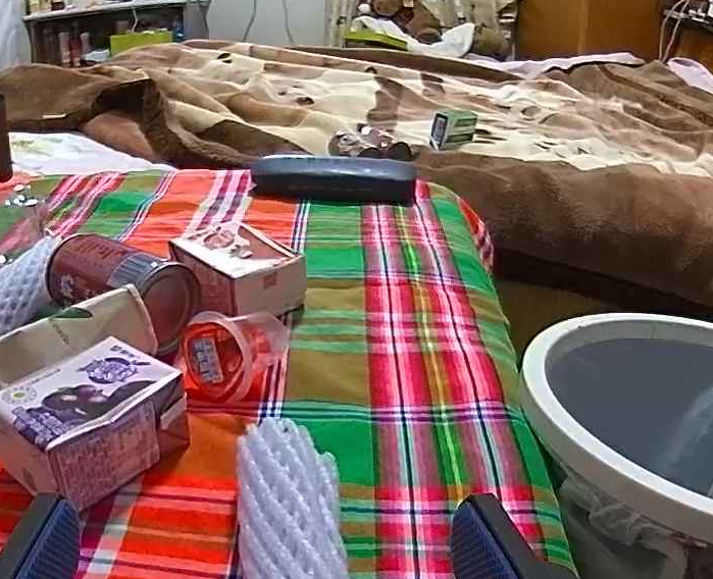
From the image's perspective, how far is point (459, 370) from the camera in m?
0.317

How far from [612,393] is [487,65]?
1.757 metres

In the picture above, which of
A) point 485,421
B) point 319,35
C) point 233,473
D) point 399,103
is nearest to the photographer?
point 233,473

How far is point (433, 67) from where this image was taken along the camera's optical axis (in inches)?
73.56

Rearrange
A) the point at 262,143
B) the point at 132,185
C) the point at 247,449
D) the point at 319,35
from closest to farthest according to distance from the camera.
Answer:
1. the point at 247,449
2. the point at 132,185
3. the point at 262,143
4. the point at 319,35

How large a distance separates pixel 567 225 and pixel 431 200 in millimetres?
291

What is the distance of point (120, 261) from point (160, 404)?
0.105 metres

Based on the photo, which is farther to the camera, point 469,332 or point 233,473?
point 469,332

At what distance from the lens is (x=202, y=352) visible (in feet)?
0.952

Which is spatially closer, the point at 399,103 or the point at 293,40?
the point at 399,103

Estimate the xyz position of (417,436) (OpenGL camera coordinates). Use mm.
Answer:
(28, -65, -273)

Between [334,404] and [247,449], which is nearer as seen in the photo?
[247,449]

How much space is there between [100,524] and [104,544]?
11mm

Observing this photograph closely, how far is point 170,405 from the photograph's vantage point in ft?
0.791

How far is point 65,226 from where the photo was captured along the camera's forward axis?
18.70 inches

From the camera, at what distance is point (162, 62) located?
1.576 metres

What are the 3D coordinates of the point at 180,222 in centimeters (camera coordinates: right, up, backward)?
(-13.8, 5.4, -48.2)

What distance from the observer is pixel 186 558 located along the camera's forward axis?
202mm

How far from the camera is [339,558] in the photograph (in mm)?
177

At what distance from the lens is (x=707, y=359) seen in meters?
0.385

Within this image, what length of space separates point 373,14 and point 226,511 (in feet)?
8.913

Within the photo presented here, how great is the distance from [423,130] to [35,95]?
2.264 feet

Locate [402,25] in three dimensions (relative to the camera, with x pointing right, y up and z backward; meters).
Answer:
(0.230, 1.152, -2.585)
